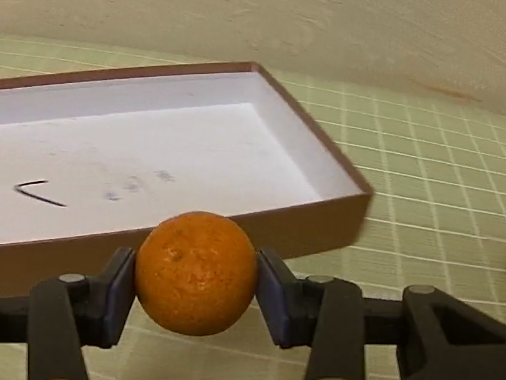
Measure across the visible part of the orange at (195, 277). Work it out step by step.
Actual span ≈ 3.8 cm
Edge pixels: (195, 212), (195, 335)
Span in the image = 335 − 212 = 123 px
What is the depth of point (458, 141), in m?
0.431
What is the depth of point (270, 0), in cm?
52.2
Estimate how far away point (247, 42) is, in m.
0.554
